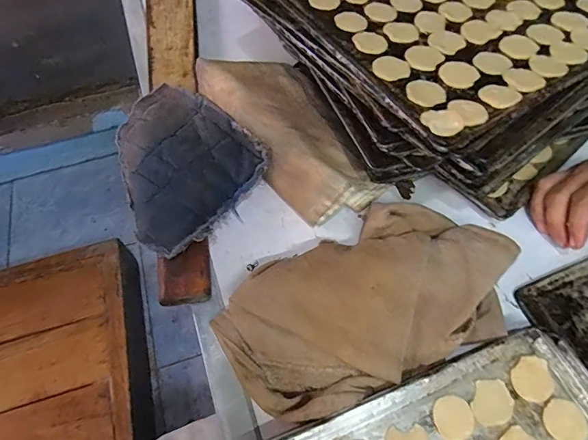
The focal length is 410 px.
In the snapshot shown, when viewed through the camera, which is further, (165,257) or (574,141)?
(574,141)

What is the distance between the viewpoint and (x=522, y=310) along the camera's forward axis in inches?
15.27

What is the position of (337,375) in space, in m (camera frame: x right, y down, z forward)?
(0.036, 0.128, 0.340)

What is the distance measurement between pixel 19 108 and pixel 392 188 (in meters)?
1.21

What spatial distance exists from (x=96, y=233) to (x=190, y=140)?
982 mm

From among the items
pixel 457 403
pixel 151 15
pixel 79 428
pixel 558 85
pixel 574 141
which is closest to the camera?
pixel 457 403

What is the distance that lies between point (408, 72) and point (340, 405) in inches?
11.48

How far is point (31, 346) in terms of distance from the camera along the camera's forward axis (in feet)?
3.16

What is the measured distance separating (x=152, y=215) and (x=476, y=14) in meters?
0.39

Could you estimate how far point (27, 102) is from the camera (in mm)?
1200

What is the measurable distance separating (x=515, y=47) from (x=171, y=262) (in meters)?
0.38

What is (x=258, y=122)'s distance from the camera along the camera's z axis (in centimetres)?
43.6

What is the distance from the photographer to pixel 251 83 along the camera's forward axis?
448 millimetres

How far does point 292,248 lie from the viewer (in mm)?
421

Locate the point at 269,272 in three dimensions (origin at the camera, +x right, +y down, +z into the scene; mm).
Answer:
(-22, 47, 371)

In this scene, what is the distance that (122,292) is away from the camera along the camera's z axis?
1.01 meters

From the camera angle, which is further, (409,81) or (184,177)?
(184,177)

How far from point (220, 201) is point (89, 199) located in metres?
1.13

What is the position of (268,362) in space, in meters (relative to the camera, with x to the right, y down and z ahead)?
(-0.022, 0.120, 0.346)

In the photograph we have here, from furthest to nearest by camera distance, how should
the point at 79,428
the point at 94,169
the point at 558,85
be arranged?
1. the point at 94,169
2. the point at 79,428
3. the point at 558,85

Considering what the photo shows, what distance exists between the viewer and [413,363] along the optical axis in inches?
13.52

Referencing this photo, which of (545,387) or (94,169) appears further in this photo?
(94,169)

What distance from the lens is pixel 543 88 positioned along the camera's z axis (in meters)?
0.35
